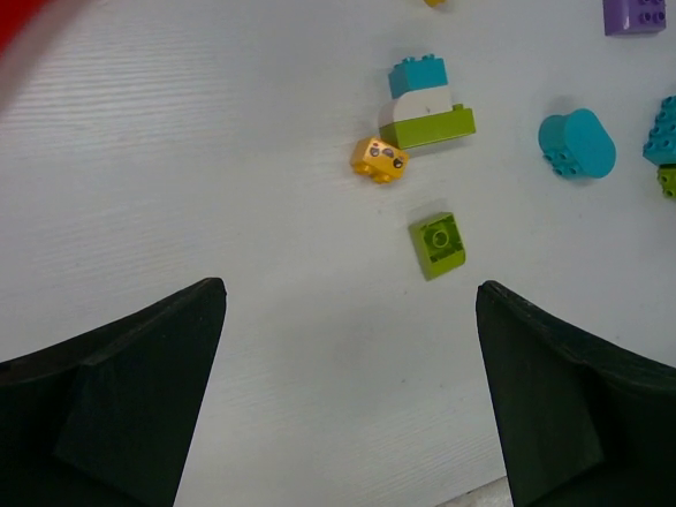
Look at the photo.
> If this photo were mirrored by mistake, on which side of the purple lego at (636, 12) would the small yellow lego at (374, 158) appear, left or right?
Options: left | right
right
> If a tool sweeps the lime green lego at (435, 236) leftward in the camera image, does the lime green lego at (435, 236) get closer to the purple lego at (636, 12)?
Options: yes | no
no
> Measuring the gap starting at the gripper and ending at the lime green lego at (435, 236), which direction would the ruler point, from the camera's view, right or left?
Options: left | right
right
